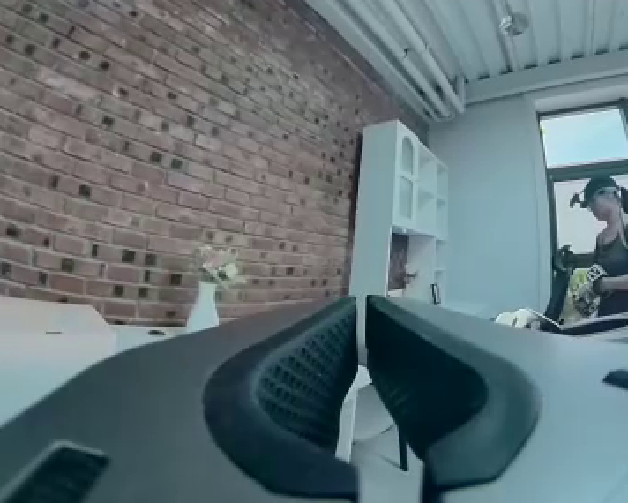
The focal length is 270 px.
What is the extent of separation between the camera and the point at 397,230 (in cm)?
161.1

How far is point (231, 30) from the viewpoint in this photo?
0.995 metres

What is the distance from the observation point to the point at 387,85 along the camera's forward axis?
2005 mm

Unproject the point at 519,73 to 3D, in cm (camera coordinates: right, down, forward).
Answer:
(215.0, -175.3, 184.1)

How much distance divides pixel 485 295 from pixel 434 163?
51.42 inches

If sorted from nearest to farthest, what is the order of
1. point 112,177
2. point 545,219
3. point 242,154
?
1. point 112,177
2. point 242,154
3. point 545,219

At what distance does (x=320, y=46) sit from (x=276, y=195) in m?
1.062

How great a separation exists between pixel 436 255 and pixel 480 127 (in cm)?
148.9

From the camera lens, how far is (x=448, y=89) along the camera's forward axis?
1880 millimetres

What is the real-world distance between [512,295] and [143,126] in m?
2.803

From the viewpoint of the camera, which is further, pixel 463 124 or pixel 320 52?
pixel 463 124

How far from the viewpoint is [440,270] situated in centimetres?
215.2

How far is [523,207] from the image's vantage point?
1.997 meters

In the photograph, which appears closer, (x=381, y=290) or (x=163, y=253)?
(x=163, y=253)

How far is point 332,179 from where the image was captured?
1607 mm

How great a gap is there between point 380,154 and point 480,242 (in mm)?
1424

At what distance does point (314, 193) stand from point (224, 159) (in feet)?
1.867

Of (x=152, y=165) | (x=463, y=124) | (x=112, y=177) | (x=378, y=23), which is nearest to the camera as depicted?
(x=112, y=177)

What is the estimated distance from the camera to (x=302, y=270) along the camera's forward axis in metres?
1.494

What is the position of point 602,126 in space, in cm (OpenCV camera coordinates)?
(294.4, -105.6, 156.8)

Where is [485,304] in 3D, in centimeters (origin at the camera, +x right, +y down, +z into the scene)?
(150.9, 56.2, 218.6)

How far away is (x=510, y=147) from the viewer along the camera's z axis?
80.34 inches

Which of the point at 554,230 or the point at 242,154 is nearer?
the point at 242,154
